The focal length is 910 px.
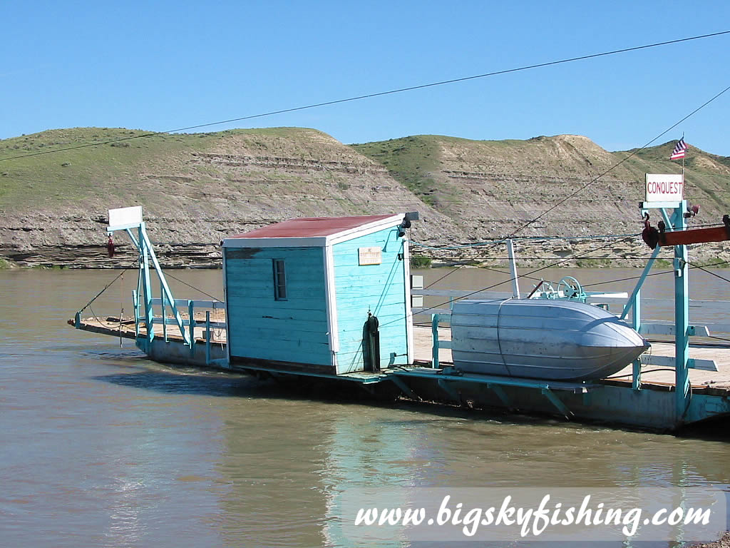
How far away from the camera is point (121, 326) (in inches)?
924

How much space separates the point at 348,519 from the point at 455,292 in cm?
875

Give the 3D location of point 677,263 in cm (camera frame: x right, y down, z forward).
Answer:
(453, -15, 1316)

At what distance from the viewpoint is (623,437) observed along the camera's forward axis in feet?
42.7

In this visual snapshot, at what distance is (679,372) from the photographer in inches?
505

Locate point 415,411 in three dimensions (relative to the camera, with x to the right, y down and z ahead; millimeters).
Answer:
(864, 2326, 15406)

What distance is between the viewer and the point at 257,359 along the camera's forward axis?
1705 cm

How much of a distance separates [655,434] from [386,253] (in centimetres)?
575

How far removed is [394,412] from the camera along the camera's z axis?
50.3 feet

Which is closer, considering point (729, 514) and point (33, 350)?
point (729, 514)

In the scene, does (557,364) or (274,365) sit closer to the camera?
(557,364)

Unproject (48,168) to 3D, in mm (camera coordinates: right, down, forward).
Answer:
(-26882, -8920, 77125)

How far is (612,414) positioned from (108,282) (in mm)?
41953

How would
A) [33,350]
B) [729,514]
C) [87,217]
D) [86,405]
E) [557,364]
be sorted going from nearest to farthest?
1. [729,514]
2. [557,364]
3. [86,405]
4. [33,350]
5. [87,217]

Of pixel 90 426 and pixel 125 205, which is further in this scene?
pixel 125 205

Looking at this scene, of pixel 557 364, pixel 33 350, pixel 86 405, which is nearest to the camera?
pixel 557 364

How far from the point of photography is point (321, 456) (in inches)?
486

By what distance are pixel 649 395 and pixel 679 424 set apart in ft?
2.07

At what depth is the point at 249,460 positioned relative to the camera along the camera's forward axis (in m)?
12.1

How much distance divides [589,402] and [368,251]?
4.67 m

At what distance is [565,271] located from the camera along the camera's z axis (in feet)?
261

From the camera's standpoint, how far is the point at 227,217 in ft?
244

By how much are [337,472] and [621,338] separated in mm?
4636
